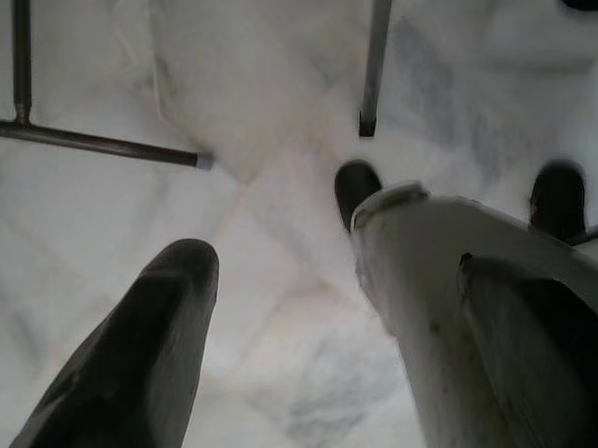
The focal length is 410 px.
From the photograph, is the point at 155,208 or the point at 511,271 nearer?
the point at 511,271

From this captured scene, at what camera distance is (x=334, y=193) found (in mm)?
611

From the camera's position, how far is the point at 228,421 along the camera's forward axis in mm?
685

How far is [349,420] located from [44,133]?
0.619m

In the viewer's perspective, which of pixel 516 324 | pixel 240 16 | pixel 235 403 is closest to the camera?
pixel 516 324

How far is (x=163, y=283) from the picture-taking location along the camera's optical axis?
72 millimetres

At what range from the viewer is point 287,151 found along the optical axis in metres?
0.605

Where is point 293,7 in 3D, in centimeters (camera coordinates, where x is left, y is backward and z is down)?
(0.8, -57.1, -30.8)

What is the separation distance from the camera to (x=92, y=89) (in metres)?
0.608

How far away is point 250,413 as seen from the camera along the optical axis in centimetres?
67.9

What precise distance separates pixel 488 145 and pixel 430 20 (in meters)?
0.197

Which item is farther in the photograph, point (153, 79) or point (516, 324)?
point (153, 79)

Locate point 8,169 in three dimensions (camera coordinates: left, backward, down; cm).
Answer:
(46.0, -64.1, -8.6)

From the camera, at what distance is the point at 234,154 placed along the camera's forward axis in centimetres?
61.1

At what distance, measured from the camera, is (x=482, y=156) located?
59.0cm

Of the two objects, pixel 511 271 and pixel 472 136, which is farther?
pixel 472 136

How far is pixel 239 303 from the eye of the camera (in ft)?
2.127

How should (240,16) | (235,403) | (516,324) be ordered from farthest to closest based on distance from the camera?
(235,403) > (240,16) > (516,324)

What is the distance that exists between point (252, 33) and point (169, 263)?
22.65 inches

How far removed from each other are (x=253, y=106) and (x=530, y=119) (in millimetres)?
404

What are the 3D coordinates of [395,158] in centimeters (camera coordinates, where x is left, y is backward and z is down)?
(-14.4, -59.7, -9.7)

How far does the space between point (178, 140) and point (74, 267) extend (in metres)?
0.274

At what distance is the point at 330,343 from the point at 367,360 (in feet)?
0.214
